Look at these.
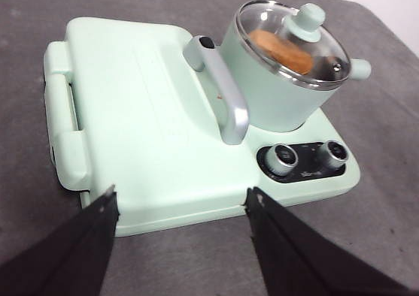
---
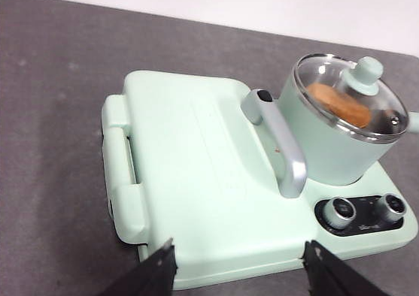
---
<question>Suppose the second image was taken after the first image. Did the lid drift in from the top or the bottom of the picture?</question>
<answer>the top</answer>
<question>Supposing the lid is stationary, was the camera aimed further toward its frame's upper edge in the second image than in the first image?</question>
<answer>yes</answer>
